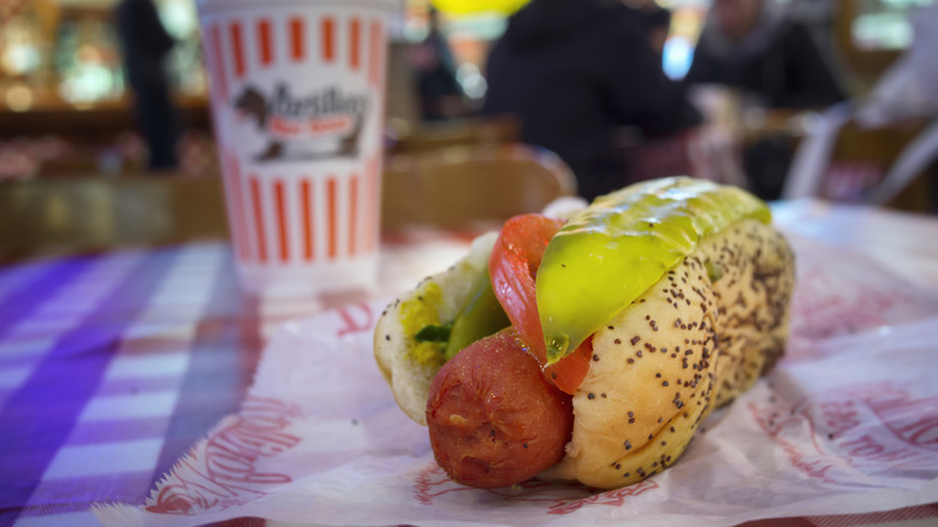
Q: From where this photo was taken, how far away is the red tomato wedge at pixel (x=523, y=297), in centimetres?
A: Relative to the camera, the red tomato wedge at pixel (x=523, y=297) sits at a depth of 18.2 centimetres.
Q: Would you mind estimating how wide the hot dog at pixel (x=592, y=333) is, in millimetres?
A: The estimated width of the hot dog at pixel (x=592, y=333) is 54 millimetres.
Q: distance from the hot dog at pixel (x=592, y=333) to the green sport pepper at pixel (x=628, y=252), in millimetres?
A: Between the hot dog at pixel (x=592, y=333) and the green sport pepper at pixel (x=628, y=252), the distance is 17 millimetres.
